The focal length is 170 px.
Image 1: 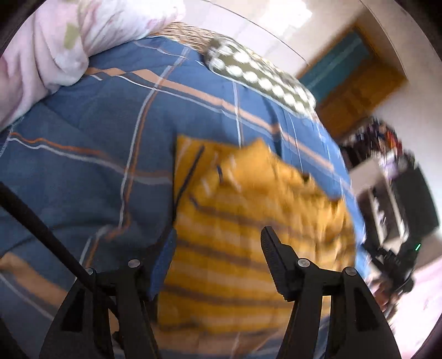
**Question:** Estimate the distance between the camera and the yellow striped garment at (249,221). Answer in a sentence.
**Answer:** The distance from the camera to the yellow striped garment at (249,221) is 6.9in.

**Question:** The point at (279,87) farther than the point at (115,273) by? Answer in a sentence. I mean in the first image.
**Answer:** The depth gap between the point at (115,273) and the farther point at (279,87) is 14.4in.

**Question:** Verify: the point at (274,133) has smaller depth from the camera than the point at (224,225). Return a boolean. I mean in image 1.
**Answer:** False

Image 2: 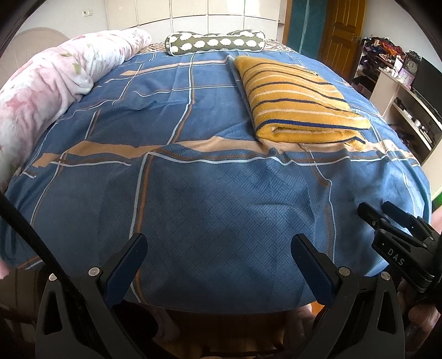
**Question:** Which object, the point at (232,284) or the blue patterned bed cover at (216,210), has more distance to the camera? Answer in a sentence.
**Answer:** Checking the point at (232,284) against the blue patterned bed cover at (216,210), the farther from the camera turns out to be the blue patterned bed cover at (216,210).

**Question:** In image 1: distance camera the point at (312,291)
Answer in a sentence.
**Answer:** Relative to the camera, the point at (312,291) sits at a depth of 2.1in.

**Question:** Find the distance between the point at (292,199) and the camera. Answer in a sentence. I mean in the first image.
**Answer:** The picture puts the point at (292,199) at a depth of 9.5in.

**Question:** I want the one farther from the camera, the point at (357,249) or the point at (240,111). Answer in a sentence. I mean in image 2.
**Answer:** Measured from the camera, the farther of the point at (357,249) and the point at (240,111) is the point at (240,111).

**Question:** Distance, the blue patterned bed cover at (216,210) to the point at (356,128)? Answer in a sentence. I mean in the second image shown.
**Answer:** The distance separating the blue patterned bed cover at (216,210) and the point at (356,128) is roughly 9.6in.

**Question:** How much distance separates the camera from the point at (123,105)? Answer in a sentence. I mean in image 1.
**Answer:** The scene depth at the point at (123,105) is 7.9in.

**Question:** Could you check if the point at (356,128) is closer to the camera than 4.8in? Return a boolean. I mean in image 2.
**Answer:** False

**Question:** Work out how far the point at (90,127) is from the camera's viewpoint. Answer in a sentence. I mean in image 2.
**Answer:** The range from the camera to the point at (90,127) is 8.8in.

